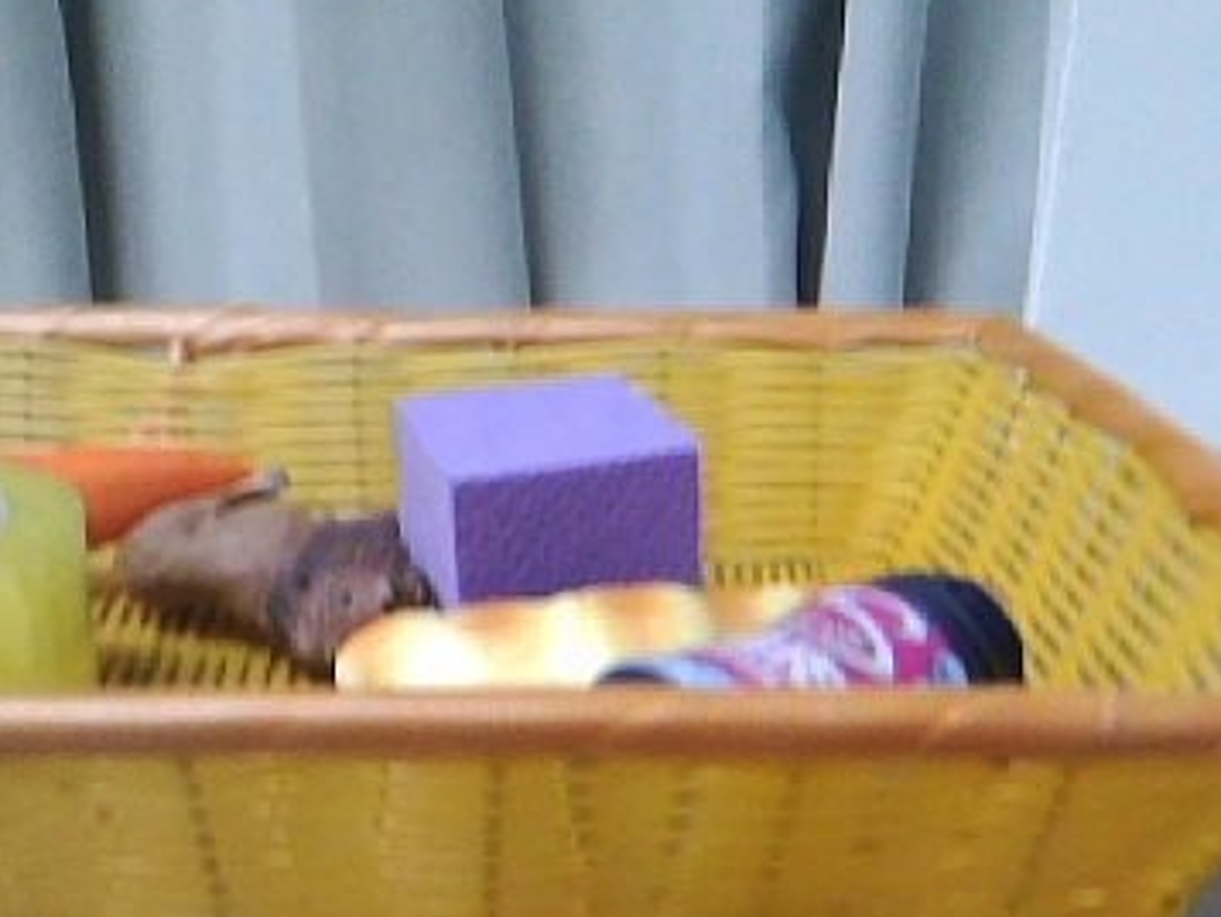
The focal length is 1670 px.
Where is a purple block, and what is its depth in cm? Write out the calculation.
Location: (538, 487)
Edges: (401, 499), (701, 474)
Span in pixels = √((701 − 401)² + (499 − 474)²) = 301 px
Real span ≈ 7.3 cm
Depth = focal length × real span / span in pixels = 1670 × 7.3 / 301 = 40.5 cm
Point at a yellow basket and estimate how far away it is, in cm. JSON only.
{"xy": [210, 829], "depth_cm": 23.7}
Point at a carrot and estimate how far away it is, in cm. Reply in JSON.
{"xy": [128, 480], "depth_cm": 43.6}
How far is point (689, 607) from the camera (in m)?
0.343
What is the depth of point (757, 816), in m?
0.240
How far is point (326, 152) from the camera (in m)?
0.597
